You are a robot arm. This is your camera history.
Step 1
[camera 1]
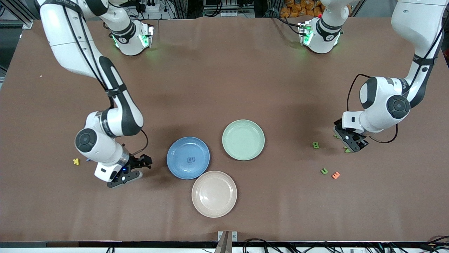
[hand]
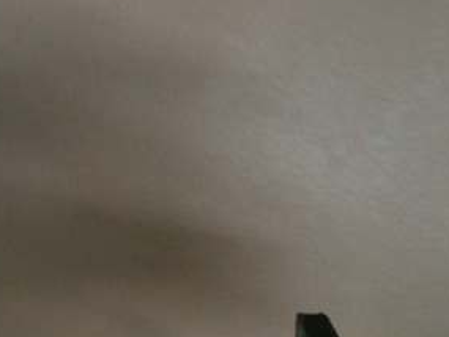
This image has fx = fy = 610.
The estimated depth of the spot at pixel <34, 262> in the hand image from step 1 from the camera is 0.220 metres.
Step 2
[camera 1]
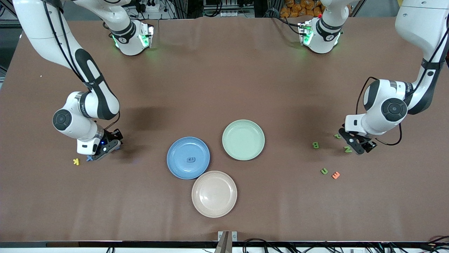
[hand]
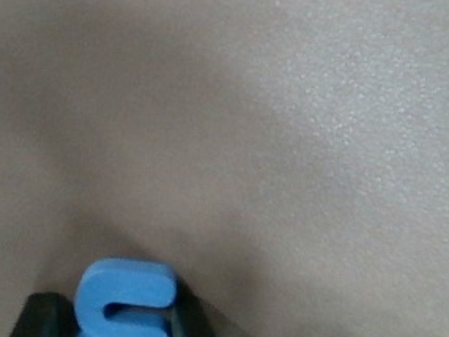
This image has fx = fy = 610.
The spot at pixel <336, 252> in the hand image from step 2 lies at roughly 0.154 metres from the camera.
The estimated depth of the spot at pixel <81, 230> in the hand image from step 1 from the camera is 0.220 metres.
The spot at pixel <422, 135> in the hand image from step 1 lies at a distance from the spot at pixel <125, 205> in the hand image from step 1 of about 0.109 metres.
